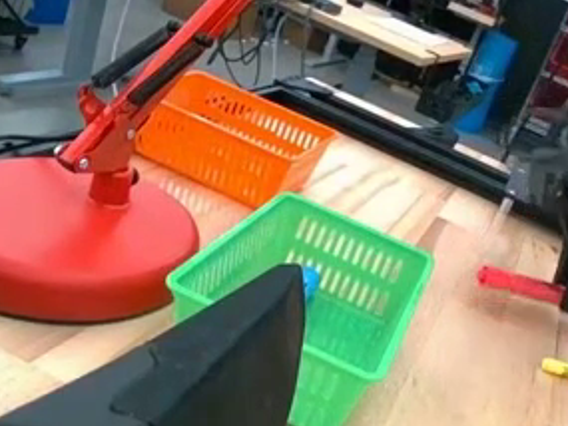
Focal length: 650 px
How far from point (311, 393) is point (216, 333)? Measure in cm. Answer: 24.4 centimetres
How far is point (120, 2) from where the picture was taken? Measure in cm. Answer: 335.4 centimetres
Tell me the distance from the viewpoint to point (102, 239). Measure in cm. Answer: 40.3 centimetres
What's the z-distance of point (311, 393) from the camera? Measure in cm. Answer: 31.3 centimetres
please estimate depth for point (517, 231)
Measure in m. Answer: 0.675 metres
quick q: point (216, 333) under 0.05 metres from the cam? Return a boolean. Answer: false
